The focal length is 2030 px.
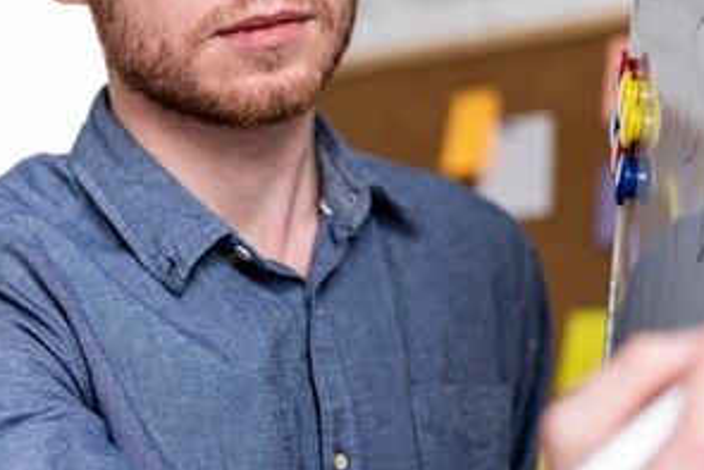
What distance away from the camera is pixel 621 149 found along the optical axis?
3.23 ft

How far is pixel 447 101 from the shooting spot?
235 centimetres

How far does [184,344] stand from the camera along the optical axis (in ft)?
3.90

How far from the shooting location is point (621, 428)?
56 cm

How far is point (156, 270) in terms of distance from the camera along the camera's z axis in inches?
47.4

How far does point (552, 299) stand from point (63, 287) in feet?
3.78

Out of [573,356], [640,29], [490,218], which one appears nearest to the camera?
[640,29]

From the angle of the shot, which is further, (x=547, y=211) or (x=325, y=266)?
(x=547, y=211)

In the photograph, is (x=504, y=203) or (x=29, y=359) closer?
(x=29, y=359)

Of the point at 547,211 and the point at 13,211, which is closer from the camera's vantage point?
the point at 13,211

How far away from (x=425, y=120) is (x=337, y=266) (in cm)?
108

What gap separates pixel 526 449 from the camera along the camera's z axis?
4.82 ft

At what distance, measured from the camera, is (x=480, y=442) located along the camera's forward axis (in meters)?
1.38

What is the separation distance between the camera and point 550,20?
2.24m

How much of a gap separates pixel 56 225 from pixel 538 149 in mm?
1100

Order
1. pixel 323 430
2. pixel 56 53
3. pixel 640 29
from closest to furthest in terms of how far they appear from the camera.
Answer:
pixel 640 29 < pixel 323 430 < pixel 56 53

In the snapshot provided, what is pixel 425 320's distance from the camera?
137 centimetres

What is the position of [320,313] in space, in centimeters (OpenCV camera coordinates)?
(-2, 5, 128)

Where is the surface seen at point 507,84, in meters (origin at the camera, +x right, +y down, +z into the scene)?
(0.17, -0.17, 2.27)

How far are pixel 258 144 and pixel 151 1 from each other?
0.43 ft

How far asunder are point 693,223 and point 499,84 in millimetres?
1479

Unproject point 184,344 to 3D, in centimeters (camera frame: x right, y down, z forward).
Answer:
(-10, 6, 119)

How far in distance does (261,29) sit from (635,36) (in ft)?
0.78
